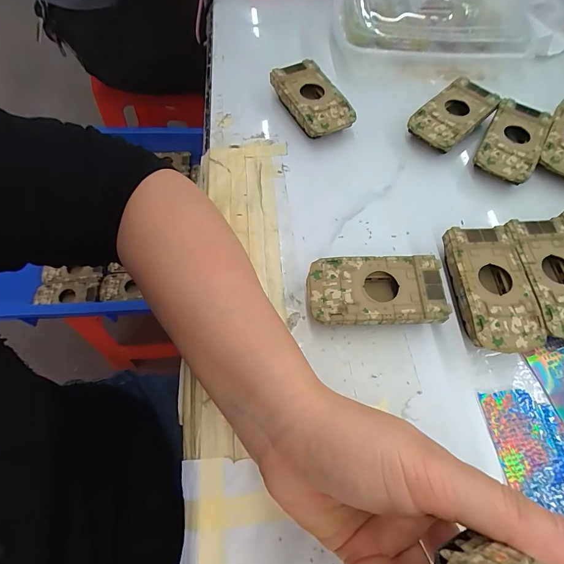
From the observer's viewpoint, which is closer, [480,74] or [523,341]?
[523,341]

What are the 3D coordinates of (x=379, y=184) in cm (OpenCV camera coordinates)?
(9.1, -9.1, 31.8)

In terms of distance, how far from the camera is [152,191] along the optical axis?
25.0 cm

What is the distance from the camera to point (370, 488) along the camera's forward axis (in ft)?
0.440

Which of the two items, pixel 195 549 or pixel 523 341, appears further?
pixel 523 341

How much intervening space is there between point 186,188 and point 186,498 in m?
0.203

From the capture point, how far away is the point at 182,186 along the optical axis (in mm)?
254

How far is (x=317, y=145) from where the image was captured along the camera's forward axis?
1.111ft

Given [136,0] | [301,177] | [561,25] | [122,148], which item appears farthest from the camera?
[136,0]

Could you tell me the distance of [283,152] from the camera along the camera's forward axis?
13.18 inches

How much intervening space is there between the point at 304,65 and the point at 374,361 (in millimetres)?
303

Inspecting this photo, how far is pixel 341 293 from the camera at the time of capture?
0.806 ft

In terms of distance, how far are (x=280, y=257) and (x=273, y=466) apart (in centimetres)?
16.3

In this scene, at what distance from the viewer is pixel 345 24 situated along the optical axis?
0.376 metres

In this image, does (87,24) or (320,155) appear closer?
(320,155)

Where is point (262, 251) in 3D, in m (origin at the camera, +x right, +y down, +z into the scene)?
(-0.016, -0.026, 0.285)

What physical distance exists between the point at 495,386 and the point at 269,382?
0.172 m

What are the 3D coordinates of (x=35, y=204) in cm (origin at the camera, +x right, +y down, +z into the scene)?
(-17.1, -5.4, 24.8)

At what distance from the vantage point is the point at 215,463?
0.716 ft

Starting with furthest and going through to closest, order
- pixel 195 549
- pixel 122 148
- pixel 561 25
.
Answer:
1. pixel 561 25
2. pixel 122 148
3. pixel 195 549

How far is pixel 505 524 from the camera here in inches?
4.68

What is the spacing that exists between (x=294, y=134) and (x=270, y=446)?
11.31 inches

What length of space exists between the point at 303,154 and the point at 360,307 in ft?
0.573
